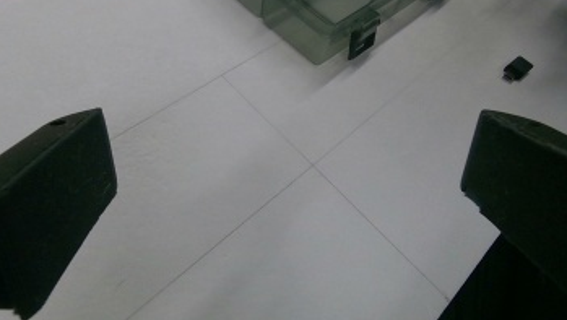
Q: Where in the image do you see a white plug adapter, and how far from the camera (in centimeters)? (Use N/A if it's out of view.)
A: N/A
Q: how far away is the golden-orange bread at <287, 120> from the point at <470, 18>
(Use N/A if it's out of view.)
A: N/A
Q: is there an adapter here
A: Yes.
